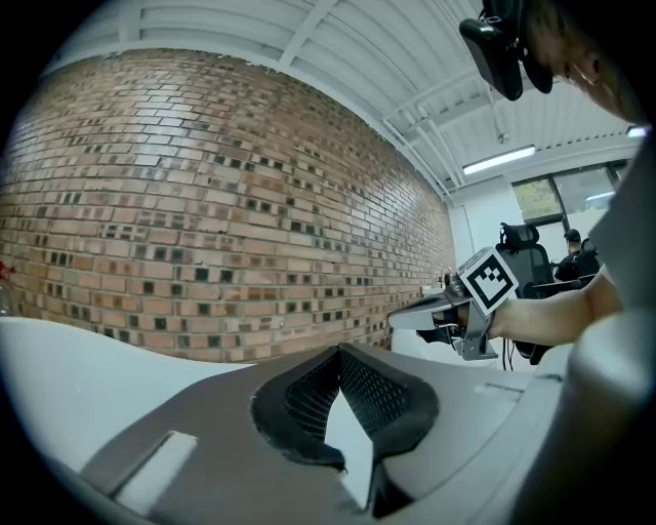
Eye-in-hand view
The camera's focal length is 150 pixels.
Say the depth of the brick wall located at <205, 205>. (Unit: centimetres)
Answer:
~46.7 cm
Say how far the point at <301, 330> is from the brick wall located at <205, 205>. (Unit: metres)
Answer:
~0.639 m
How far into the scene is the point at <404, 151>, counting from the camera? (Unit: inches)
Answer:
~64.4 in
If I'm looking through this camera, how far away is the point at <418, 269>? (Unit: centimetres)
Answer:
~134.4 cm
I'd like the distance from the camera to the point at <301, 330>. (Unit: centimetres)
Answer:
~64.1 cm
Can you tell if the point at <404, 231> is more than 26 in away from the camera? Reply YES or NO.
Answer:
YES
